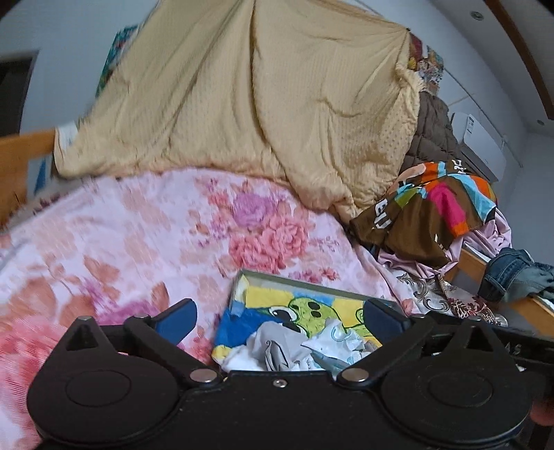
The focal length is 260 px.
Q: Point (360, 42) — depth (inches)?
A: 39.6 inches or so.
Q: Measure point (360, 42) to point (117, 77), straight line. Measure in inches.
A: The distance is about 45.4 inches.
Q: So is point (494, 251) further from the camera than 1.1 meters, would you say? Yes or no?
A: No.
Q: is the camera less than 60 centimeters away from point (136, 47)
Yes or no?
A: No.
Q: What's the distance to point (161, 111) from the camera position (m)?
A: Roughly 0.735 meters.
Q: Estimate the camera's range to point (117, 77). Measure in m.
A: About 0.707 meters from the camera.
